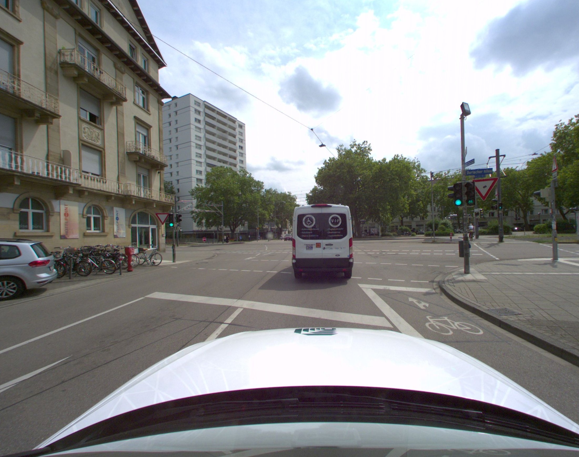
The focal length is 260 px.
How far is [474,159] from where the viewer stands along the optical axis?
25.9 ft

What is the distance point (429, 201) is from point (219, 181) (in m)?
60.8

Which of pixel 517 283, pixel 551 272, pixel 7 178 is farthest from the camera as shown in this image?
pixel 7 178

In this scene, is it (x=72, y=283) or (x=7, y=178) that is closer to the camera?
(x=72, y=283)

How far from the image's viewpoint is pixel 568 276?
6.59 metres

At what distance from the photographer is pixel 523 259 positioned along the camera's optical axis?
10.6 m

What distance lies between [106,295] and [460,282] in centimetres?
1000

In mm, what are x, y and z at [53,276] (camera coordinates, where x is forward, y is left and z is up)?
(8594, 7238, -1487)

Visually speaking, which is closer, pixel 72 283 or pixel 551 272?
pixel 551 272

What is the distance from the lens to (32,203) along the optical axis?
48.7 ft

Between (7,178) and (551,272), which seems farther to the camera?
(7,178)

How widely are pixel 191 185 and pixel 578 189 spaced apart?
3485 inches

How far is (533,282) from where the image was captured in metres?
6.05

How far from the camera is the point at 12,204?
13.6 m

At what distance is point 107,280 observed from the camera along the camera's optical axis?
10.5m

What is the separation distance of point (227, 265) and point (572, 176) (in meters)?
55.0

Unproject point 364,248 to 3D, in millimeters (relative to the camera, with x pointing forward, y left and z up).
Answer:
(20763, -6306, -1628)

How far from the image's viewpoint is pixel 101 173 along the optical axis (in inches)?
754

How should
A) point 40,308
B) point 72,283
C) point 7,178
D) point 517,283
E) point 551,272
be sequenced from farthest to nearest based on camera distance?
point 7,178 → point 72,283 → point 551,272 → point 40,308 → point 517,283

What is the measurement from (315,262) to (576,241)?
20.3 meters

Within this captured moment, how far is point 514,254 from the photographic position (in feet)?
40.9

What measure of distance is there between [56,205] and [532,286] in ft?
71.2

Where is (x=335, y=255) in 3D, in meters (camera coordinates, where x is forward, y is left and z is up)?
(7.63, -1.42, -0.81)
